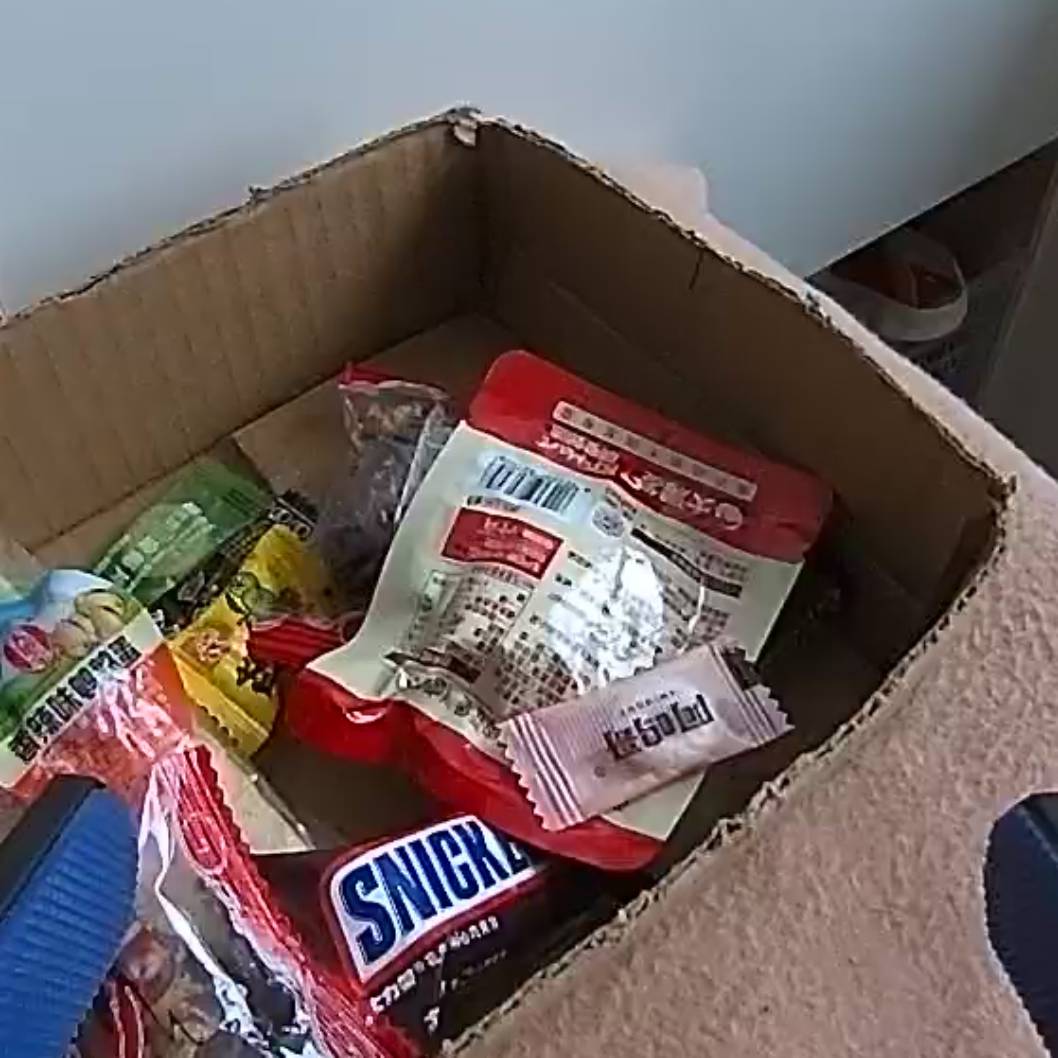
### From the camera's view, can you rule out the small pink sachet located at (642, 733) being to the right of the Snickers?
No

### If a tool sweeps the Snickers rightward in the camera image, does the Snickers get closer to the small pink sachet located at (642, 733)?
Yes

